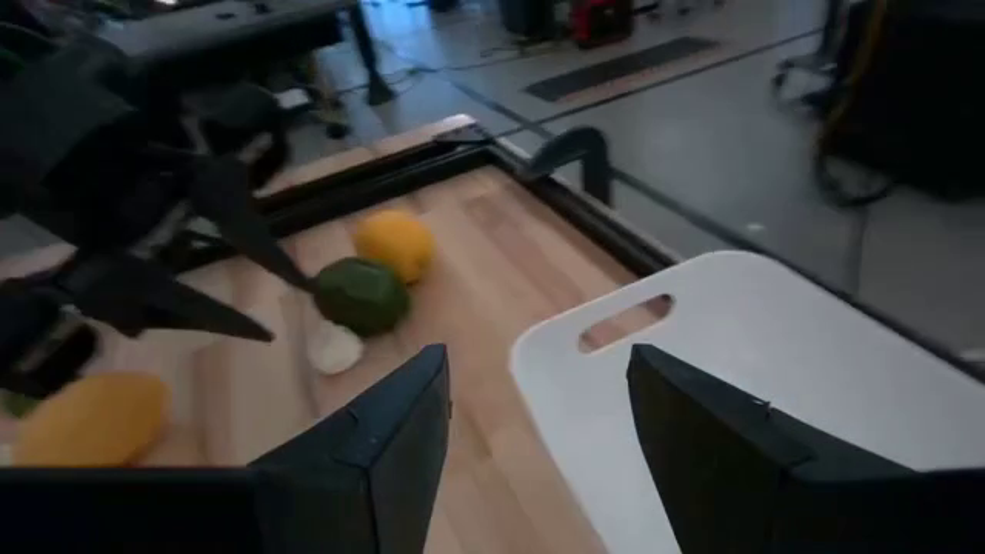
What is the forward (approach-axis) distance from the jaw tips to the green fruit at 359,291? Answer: approx. 229 millimetres
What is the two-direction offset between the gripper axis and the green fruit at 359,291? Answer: left by 109 millimetres, down by 75 millimetres
